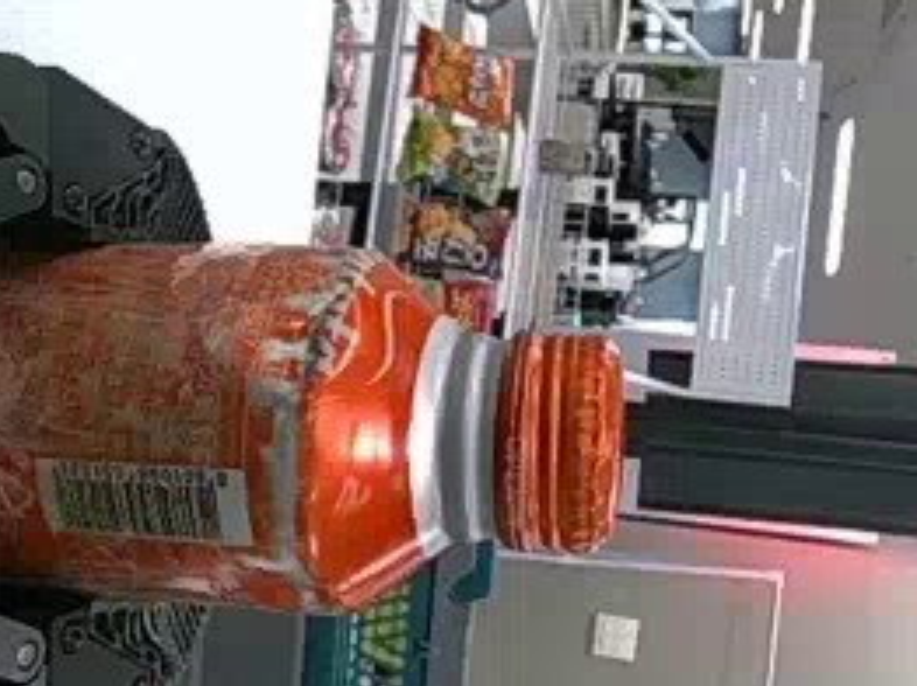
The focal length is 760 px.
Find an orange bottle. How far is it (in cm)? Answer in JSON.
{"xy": [183, 425], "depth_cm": 11.6}
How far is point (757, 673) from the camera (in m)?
2.183
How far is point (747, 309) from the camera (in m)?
1.503
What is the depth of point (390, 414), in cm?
12.2
